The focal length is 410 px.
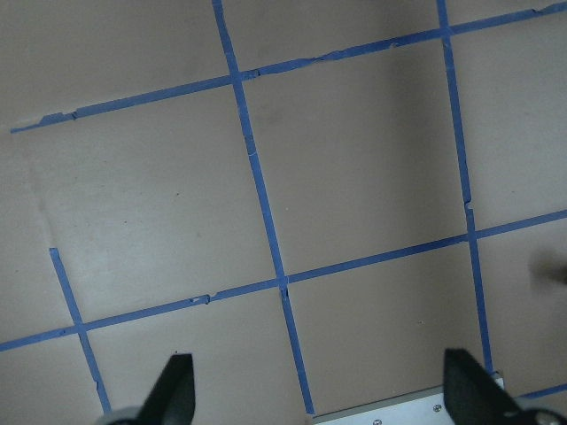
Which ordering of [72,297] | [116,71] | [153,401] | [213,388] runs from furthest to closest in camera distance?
1. [213,388]
2. [72,297]
3. [116,71]
4. [153,401]

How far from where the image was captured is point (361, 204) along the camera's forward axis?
490 mm

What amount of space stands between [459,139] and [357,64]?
14.9 cm

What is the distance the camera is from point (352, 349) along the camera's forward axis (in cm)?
52.4

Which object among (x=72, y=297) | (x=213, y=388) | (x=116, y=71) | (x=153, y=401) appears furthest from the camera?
(x=213, y=388)

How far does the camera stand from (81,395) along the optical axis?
0.510 meters

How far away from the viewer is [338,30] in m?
0.451

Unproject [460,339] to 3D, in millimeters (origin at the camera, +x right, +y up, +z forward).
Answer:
(226, -164, 533)

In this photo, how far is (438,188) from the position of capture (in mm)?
493

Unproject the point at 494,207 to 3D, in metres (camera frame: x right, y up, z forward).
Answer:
(0.255, 0.006, 0.502)

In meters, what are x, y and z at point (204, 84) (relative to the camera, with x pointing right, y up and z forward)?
(-0.089, 0.141, 0.452)

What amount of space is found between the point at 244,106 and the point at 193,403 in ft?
1.196

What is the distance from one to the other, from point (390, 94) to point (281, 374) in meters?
0.367

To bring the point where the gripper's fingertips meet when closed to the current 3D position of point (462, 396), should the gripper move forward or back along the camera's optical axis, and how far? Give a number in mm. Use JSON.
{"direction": "back", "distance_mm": 31}

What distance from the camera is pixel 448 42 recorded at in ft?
1.514

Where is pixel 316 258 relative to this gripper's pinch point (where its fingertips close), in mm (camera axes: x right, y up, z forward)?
(26, 1, 339)

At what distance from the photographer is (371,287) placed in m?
0.511

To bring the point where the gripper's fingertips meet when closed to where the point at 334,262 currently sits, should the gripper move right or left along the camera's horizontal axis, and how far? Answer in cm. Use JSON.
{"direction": "right", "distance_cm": 4.8}

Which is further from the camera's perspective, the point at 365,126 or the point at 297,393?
the point at 297,393

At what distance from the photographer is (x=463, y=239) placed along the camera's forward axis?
1.663 ft

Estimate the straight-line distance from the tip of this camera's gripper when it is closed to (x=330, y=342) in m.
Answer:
0.379

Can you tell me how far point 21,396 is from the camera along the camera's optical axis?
505 mm

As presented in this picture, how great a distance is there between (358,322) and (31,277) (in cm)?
39.4

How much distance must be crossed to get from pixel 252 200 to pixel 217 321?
6.17 inches

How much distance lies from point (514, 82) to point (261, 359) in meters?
0.448

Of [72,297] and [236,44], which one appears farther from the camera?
[72,297]

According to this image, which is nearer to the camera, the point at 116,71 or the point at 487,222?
the point at 116,71
